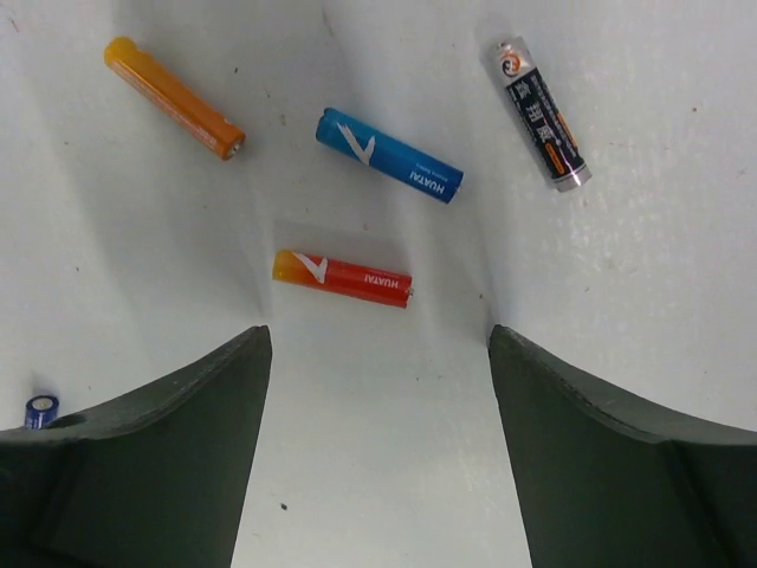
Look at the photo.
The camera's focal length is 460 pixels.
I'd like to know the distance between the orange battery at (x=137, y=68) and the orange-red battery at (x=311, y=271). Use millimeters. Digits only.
76
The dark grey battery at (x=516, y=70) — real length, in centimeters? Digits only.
4.3
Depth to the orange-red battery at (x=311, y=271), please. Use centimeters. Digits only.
14.4
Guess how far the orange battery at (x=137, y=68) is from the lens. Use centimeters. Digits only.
12.9
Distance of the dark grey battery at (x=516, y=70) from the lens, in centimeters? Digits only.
11.9
